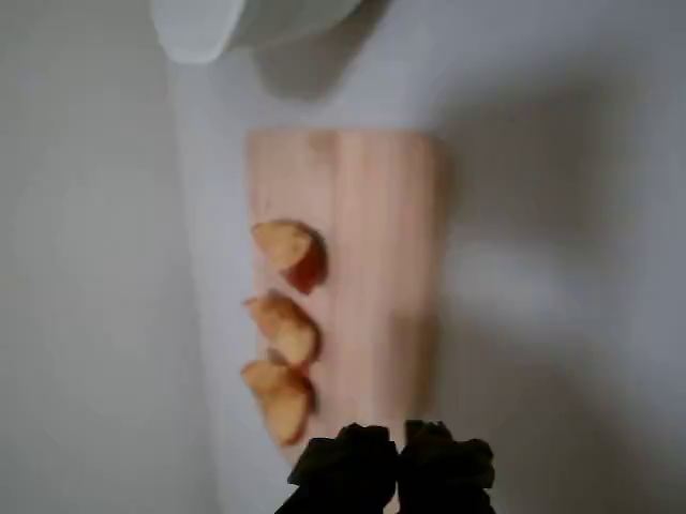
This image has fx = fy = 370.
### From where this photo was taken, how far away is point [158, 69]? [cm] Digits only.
23.3

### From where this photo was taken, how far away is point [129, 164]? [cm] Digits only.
23.9

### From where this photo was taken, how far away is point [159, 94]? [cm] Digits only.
23.6

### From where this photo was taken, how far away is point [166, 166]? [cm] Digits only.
25.1

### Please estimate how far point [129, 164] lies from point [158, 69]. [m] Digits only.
0.062

